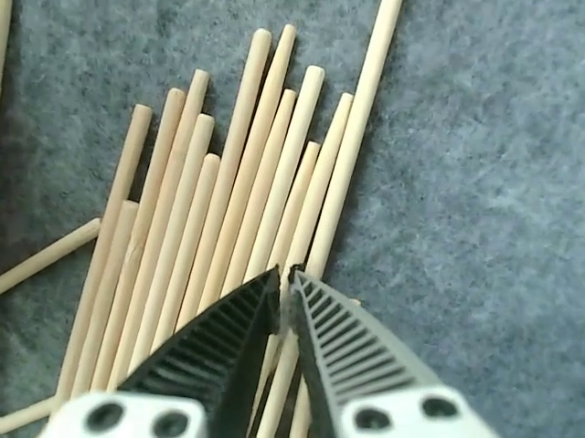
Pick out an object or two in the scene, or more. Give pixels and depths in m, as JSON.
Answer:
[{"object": "outermost chopstick", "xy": [353, 136], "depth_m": 0.123}, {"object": "grey carpet", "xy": [475, 182], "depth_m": 0.123}, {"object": "wooden chopsticks", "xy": [246, 200], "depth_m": 0.131}]

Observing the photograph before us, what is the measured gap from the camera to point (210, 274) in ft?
0.44

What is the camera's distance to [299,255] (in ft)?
0.42

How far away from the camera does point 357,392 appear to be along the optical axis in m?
0.08

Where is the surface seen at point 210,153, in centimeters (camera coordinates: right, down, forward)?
(-2.7, -2.1, 13.4)

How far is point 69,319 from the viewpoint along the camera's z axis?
146mm

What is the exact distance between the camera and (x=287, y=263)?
0.425 ft

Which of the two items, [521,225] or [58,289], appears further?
[58,289]

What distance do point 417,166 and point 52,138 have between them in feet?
0.40

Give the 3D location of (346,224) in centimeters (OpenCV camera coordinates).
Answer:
(1.7, 0.2, 12.9)

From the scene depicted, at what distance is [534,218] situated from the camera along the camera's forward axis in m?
0.12

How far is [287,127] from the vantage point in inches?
5.04

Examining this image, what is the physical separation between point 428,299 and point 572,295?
0.04 metres

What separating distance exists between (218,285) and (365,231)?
5.0 cm

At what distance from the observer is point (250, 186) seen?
0.428ft

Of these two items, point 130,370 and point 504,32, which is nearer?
point 504,32

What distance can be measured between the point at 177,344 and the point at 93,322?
2.35 inches
